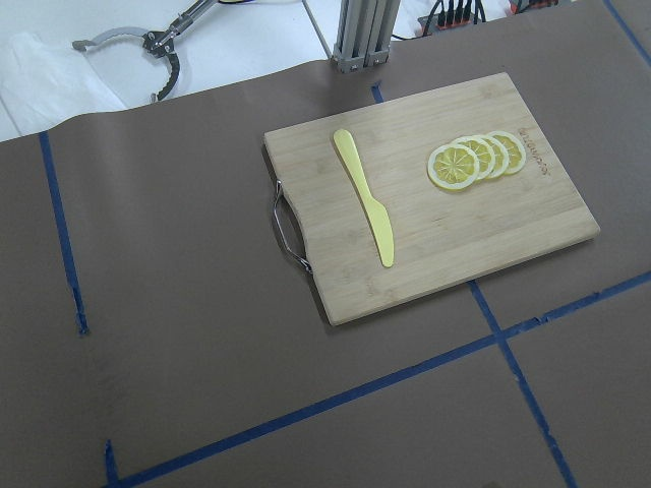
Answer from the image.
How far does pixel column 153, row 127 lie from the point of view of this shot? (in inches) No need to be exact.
22
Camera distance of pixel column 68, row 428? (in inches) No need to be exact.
17
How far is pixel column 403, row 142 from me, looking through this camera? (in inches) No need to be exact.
22
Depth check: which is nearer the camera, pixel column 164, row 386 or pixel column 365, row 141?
pixel column 164, row 386
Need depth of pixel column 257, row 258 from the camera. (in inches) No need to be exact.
20
